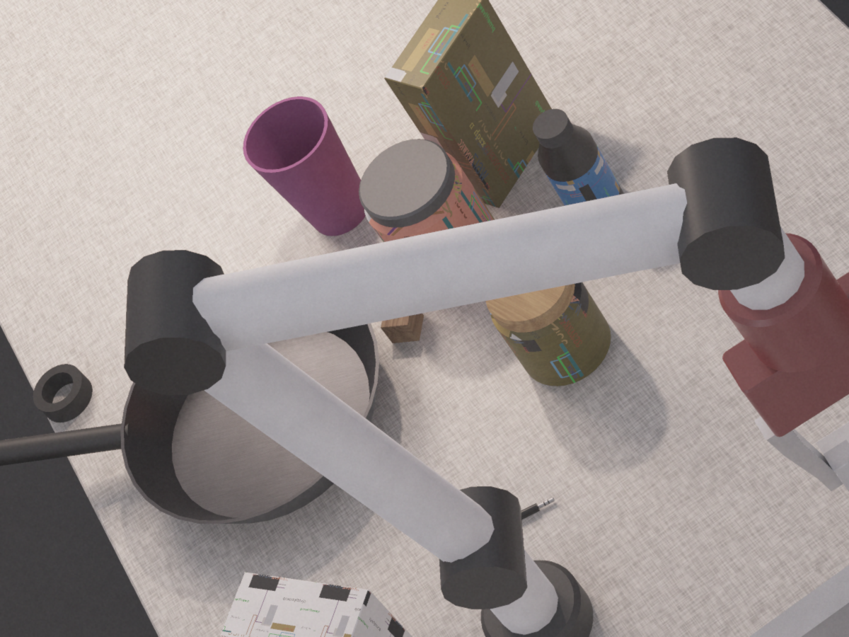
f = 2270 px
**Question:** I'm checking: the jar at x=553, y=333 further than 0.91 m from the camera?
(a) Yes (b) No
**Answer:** a

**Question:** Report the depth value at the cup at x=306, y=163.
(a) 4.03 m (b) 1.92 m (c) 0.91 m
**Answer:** b

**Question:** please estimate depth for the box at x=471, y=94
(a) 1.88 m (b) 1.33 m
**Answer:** a

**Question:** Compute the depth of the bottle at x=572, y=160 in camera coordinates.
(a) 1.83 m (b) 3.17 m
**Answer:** a

